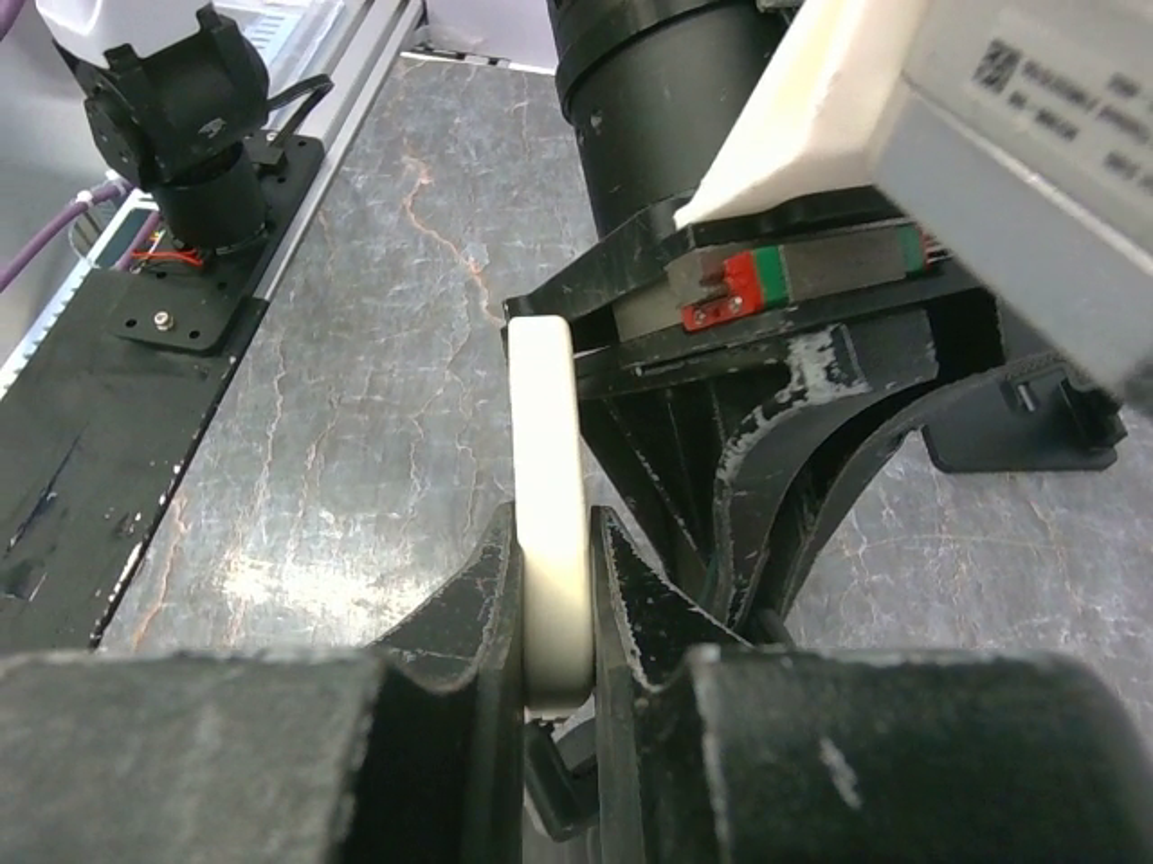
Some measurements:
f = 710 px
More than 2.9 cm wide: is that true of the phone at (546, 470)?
no
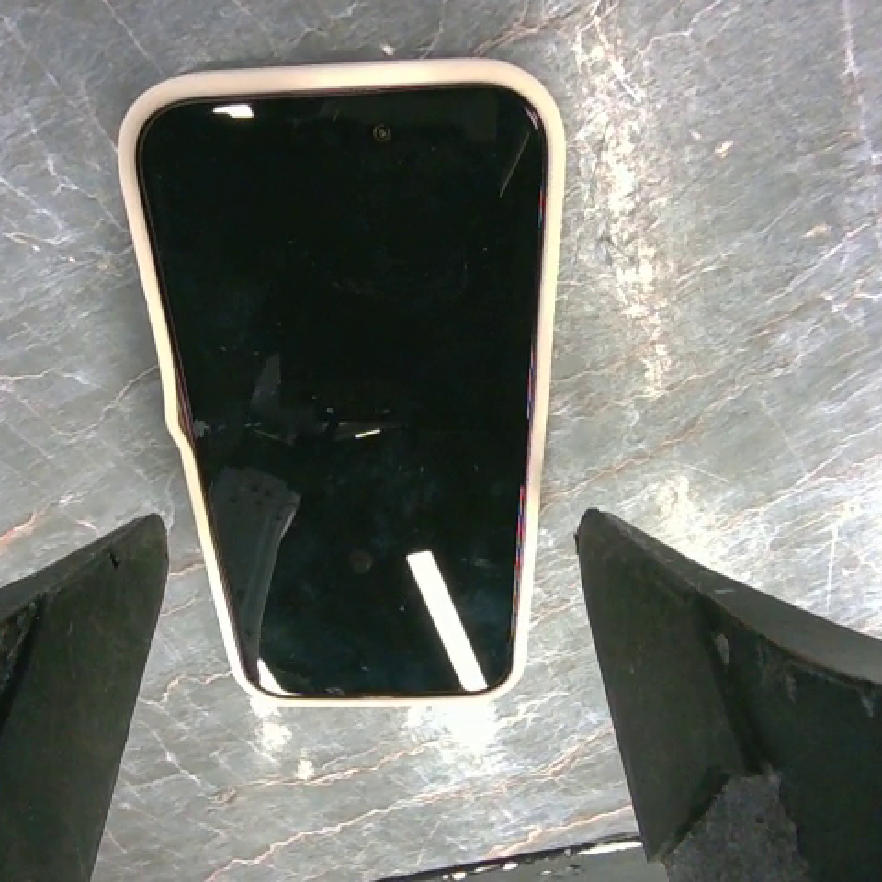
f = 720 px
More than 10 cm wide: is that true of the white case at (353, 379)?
no
